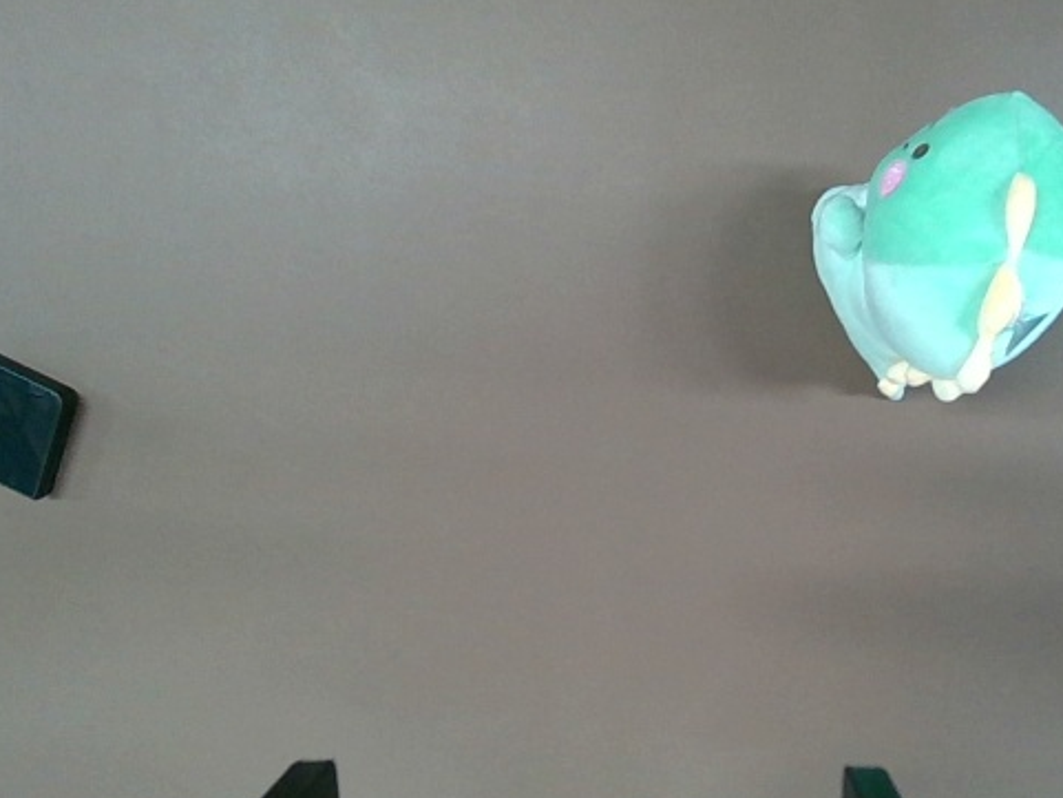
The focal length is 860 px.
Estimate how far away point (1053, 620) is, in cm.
59.2
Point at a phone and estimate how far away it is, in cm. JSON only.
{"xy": [5, 421], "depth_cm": 58.2}
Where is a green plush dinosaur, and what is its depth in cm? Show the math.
Position in the image: (966, 239)
Endpoints: (899, 146), (1029, 346)
Size in the image = sqrt((1029 - 899)^2 + (346 - 146)^2) = 239 px
True size ≈ 10.9 cm
Distance = focal length * true size / size in the image = 860 * 10.9 / 239 = 39.2 cm
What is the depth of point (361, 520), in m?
0.60
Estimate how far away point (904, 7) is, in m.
0.51
